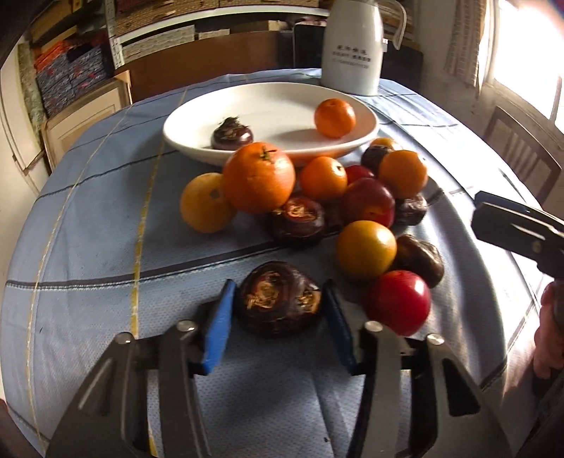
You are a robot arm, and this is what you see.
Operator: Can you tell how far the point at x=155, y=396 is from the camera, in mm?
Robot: approx. 82mm
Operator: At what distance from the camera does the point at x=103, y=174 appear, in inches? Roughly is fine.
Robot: approx. 8in
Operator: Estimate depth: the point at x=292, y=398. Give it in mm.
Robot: approx. 88mm
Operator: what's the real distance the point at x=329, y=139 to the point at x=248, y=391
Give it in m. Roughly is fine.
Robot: approx. 0.24m
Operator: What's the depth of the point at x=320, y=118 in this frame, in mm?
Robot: approx. 205mm
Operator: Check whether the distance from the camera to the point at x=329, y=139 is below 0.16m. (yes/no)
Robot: no
